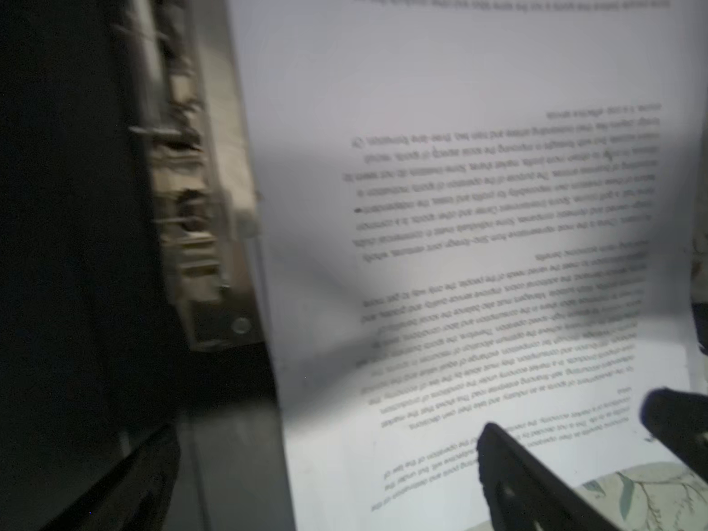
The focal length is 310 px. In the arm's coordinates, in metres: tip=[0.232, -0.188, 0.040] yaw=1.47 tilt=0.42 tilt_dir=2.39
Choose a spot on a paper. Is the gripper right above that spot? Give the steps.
Paper: at (476, 138)
Where the gripper would land: (304, 392)
Error right in the image ≈ 0.069 m
Error up in the image ≈ 0.094 m
Image right, in the arm's axes = (cos(yaw), sin(yaw)) = (cos(1.47), sin(1.47)) = (0.101, 0.995)
Image up, in the arm's axes = (-sin(yaw), cos(yaw)) = (-0.995, 0.101)
Move = error right × image right + error up × image up = 0.069 × (0.101, 0.995) + 0.094 × (-0.995, 0.101) = (-0.087, 0.078) m
Goal = tip + move = (0.232, -0.188) + (-0.087, 0.078) = (0.145, -0.110) m
Distance to move = √((-0.087)² + 0.078²) = 0.117 m
Lined up (within 0.02 m)? 0.117 ≥ 0.02, so no
